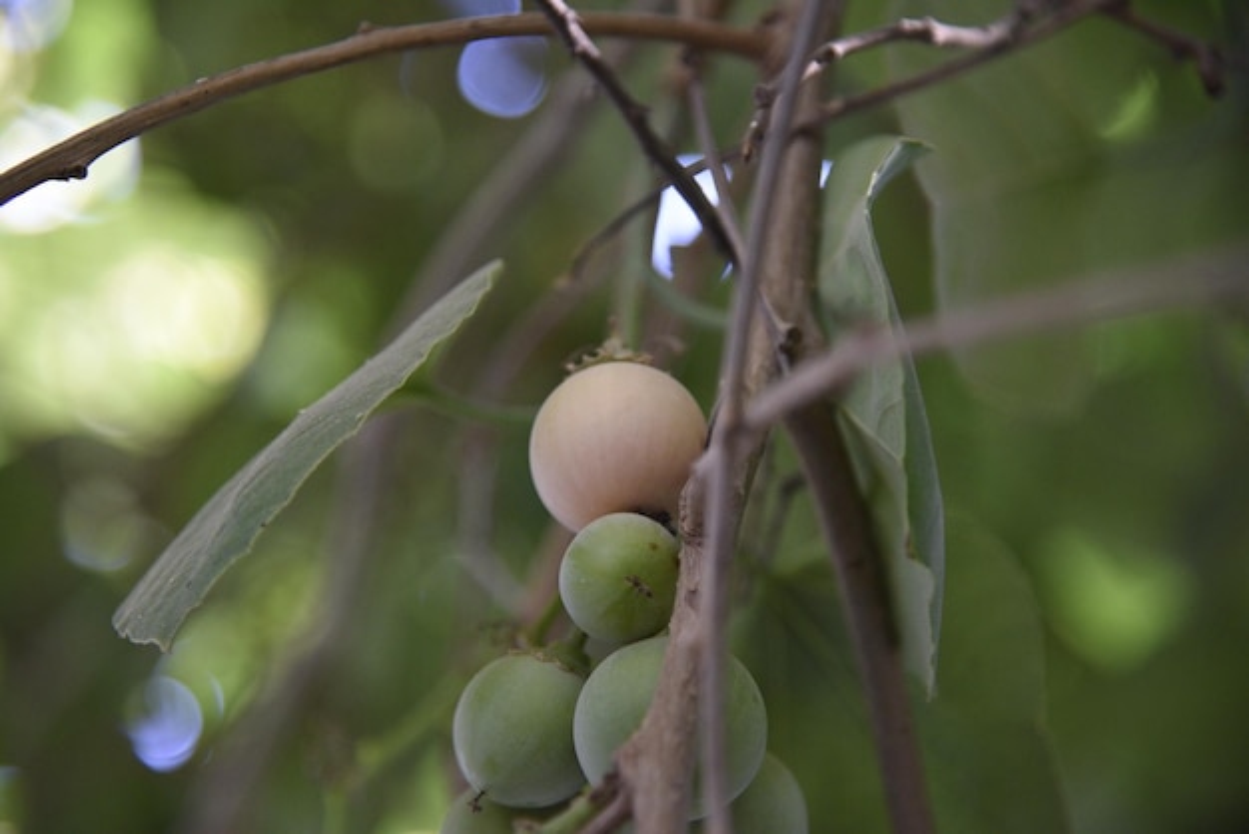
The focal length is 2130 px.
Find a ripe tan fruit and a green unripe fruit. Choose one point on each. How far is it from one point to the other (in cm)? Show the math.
Ripe tan fruit: at (615, 443), depth ≈ 27.1 cm
Green unripe fruit: at (631, 705), depth ≈ 24.3 cm
Offset in the image plane ≈ 2.9 cm
Depth offset = 27.1 − 24.3 = 2.8 cm
Straight-line distance = √(offset in the image plane² + depth offset²) = √(2.9² + 2.8²) = 4.0 cm
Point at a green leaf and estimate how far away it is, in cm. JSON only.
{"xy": [886, 400], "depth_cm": 27.2}
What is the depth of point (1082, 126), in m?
0.39
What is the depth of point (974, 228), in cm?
37.0
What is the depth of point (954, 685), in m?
0.34
